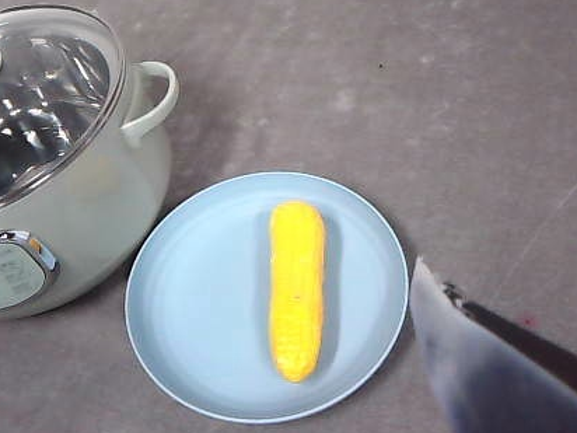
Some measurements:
From the camera's perspective, should a hand pushing the corn sideways away from the gripper start on its left or right side?
Answer:
Left.
With pixel columns counted from the left edge, is the plate located at column 198, row 280's column minus the centre column negative or positive?
Answer:
Negative.
During a right-to-left gripper sweep in the camera's view, is the corn reached after or before the gripper's present spot?
Answer:
Before.
